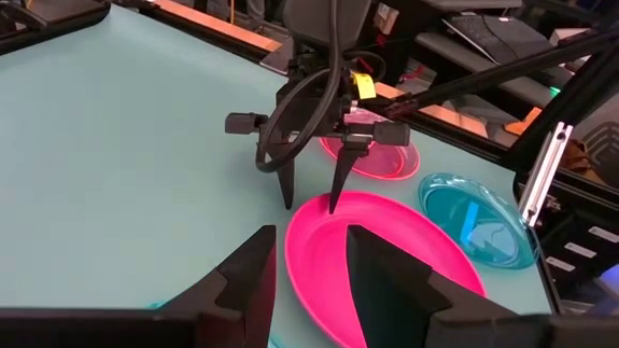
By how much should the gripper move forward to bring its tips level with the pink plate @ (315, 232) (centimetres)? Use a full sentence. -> Ignoring sideways offset, the pink plate @ (315, 232) is ahead of the fingertips along the approach axis by 21.3 centimetres.
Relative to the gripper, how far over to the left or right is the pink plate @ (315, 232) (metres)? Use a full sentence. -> The side offset from the fingertips to the pink plate @ (315, 232) works out to 0.027 metres to the right.
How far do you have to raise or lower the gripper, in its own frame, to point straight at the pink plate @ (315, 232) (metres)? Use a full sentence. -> The TCP, moving up or down in gripper coordinates to center on the pink plate @ (315, 232), needs to go 0.115 metres down.
